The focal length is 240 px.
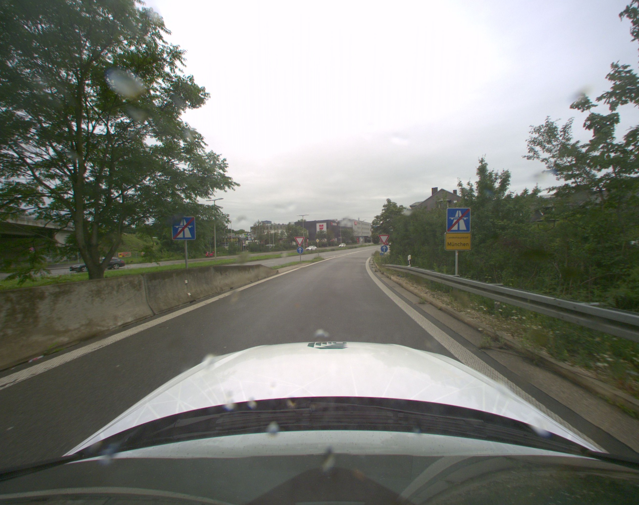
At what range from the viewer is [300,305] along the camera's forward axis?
266 inches

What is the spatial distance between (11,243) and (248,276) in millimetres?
7933

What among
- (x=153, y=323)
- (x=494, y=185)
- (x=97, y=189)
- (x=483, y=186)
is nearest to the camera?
(x=153, y=323)

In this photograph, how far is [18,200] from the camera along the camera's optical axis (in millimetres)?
7266

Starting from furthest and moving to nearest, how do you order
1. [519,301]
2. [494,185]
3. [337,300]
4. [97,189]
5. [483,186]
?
[494,185], [483,186], [97,189], [337,300], [519,301]

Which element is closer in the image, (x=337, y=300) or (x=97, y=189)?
(x=337, y=300)

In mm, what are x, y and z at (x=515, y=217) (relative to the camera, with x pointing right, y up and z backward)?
(7765, 1331, -9719)

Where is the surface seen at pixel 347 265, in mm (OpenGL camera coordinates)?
(2295, -1371, -23206)

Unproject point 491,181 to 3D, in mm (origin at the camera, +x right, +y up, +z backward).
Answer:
(6641, 2726, -9487)

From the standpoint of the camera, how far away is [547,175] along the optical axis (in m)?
6.46

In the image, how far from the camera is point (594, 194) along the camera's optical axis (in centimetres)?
622

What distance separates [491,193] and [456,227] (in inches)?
114

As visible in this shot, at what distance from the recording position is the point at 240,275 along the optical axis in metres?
10.9

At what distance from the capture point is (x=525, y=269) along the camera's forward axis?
27.1 ft

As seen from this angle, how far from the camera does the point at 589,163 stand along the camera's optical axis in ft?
19.8

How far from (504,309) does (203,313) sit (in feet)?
24.1

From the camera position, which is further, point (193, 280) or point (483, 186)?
point (483, 186)

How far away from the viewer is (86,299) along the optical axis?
4.31 metres

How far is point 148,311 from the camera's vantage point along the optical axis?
555cm

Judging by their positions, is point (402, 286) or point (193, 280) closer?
point (193, 280)

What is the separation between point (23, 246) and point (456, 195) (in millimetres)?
47374

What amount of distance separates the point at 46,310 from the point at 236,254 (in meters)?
54.6

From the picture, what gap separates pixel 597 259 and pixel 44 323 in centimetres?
1087
